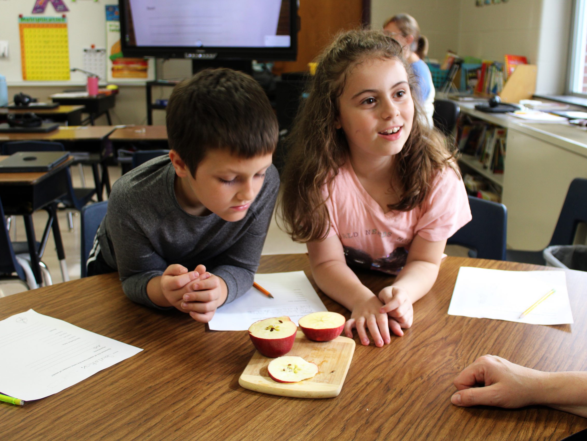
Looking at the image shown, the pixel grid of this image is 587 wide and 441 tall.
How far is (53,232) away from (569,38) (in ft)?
11.4

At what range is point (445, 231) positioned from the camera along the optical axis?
1.18 metres

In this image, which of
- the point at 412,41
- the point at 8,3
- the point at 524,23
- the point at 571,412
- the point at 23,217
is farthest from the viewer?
the point at 8,3

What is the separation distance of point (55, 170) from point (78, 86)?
3525 millimetres

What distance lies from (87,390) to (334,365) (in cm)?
37

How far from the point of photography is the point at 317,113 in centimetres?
123

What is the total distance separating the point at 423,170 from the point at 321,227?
28cm

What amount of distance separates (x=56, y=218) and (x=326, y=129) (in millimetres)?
1765

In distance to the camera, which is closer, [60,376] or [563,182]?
[60,376]

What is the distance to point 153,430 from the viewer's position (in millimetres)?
657

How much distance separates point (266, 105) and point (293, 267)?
46 centimetres

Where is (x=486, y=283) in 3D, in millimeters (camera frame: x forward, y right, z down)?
(1111, 417, 137)

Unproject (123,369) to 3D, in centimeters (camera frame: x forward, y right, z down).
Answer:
(80, -26, 23)

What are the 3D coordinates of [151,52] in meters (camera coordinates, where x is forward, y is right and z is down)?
(4.21, -1.17, -1.38)

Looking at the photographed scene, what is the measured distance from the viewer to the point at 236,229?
1.10 meters

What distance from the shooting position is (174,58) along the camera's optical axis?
4.34 meters

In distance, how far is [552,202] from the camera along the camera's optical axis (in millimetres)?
2433

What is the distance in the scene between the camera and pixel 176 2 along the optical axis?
411 centimetres

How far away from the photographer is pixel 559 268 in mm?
1185

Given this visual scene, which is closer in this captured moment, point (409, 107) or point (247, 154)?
point (247, 154)

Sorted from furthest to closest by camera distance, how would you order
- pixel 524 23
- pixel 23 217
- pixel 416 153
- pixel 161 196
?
pixel 524 23 → pixel 23 217 → pixel 416 153 → pixel 161 196

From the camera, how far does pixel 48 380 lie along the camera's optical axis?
2.50 feet

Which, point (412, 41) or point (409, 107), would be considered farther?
point (412, 41)
